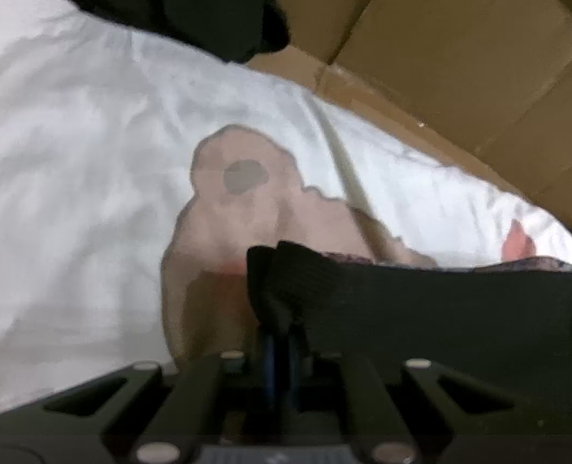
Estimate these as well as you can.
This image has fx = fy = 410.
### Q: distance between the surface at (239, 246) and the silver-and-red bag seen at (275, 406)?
This image doesn't seem to have a silver-and-red bag in it.

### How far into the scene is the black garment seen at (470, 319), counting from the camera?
Along the camera's viewing axis, the black garment seen at (470, 319) is 20.1 cm out.

